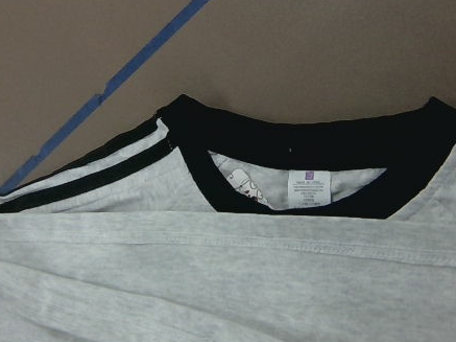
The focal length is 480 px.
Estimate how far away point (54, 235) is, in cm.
36.0
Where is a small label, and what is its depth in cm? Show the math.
Pixel: (308, 185)
Edge pixels: (288, 189), (329, 189)
Apparent size = 329 - 288 = 41 px
Real size ~ 2.5 cm
Depth = focal length * real size / apparent size = 480 * 2.5 / 41 = 29.3 cm
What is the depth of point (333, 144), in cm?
28.7
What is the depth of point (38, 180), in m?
0.372
